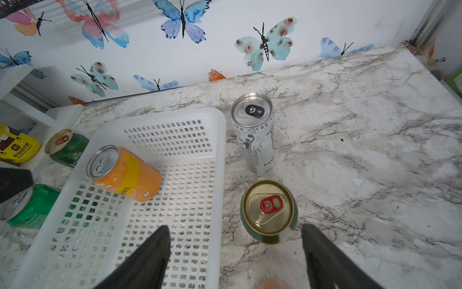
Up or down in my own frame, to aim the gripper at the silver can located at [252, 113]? For pointing at the silver can located at [252, 113], the required vertical shift in the gripper's own frame is up.
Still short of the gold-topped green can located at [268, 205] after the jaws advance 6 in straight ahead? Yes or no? No.
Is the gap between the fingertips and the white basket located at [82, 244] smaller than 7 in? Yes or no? No.
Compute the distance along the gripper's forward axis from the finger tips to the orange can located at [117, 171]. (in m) Roughly 0.132 m.
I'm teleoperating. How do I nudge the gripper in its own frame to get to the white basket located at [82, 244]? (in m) In the end effector's own frame, reaching the white basket located at [82, 244] takes a move of 0.233 m left, 0.154 m down and 0.094 m forward.
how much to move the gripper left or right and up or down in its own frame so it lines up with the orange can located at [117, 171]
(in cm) The in-plane displacement from the gripper axis to the orange can located at [117, 171] amounts to 17.0 cm left and 5.2 cm down.
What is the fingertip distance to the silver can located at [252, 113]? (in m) It measures 0.139 m.
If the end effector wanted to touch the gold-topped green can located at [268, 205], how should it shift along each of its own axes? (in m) It's 0.038 m right, 0.045 m down and 0.065 m forward in the gripper's frame.
